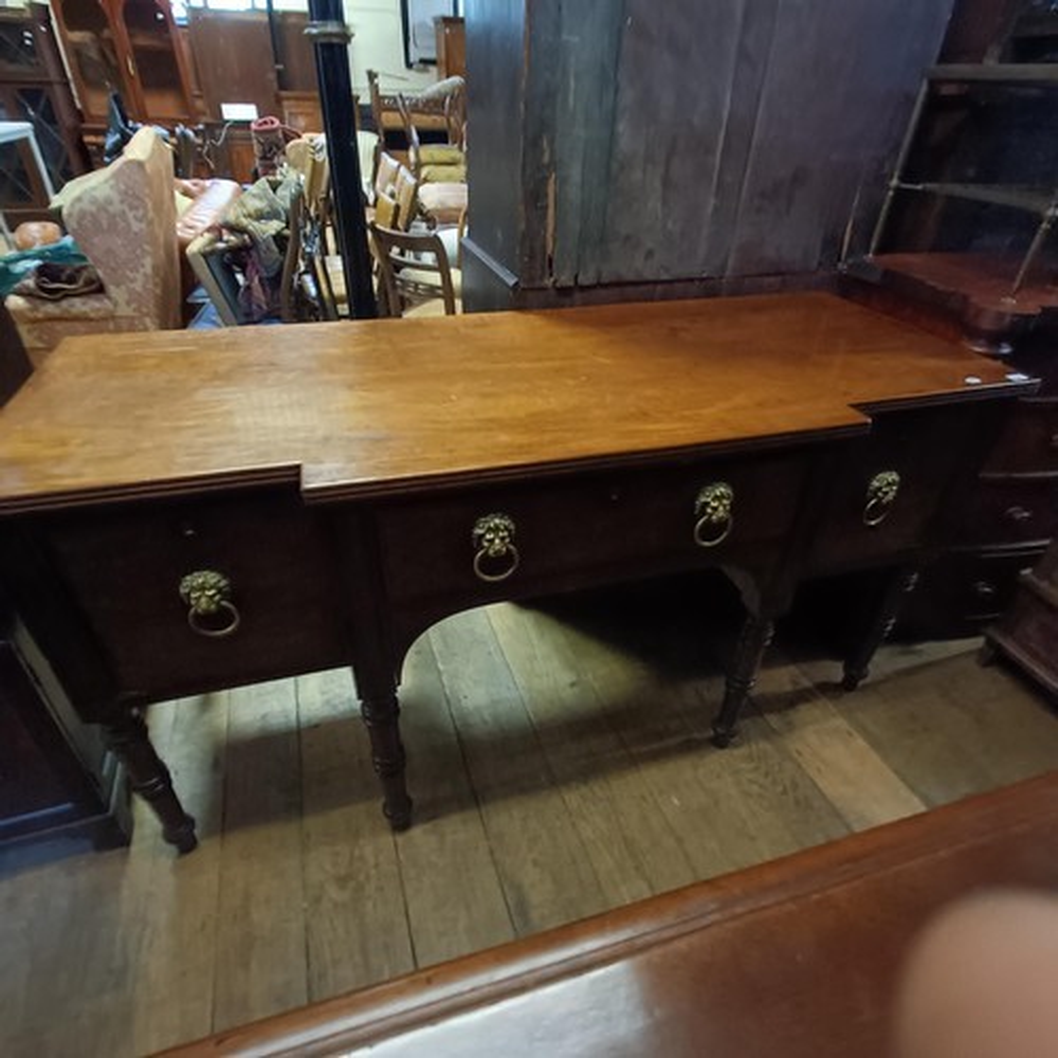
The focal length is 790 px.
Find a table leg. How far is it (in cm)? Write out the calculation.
Pixel: (151, 779)
Opposite edges: (117, 718), (189, 851)
Apparent span = sqrt((189 - 117)**2 + (851 - 718)**2) = 151 px
Physical span ~ 31.1 cm
Distance from the camera = focal length * physical span / apparent span = 790 * 31.1 / 151 = 162.7 cm
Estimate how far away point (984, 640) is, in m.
2.332
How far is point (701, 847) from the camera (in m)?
1.871
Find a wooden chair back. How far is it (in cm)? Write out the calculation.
Pixel: (411, 269)
Opposite edges: (369, 225), (453, 314)
Apparent span = sqrt((453 - 369)**2 + (314 - 225)**2) = 122 px
Physical span ~ 48.3 cm
Distance from the camera = focal length * physical span / apparent span = 790 * 48.3 / 122 = 312.8 cm
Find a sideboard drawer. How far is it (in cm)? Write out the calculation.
Pixel: (589, 530)
Opposite edges: (386, 559), (800, 496)
Apparent span = sqrt((800 - 386)**2 + (559 - 496)**2) = 419 px
Physical span ~ 80.9 cm
Distance from the camera = focal length * physical span / apparent span = 790 * 80.9 / 419 = 152.5 cm
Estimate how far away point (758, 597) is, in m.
1.762
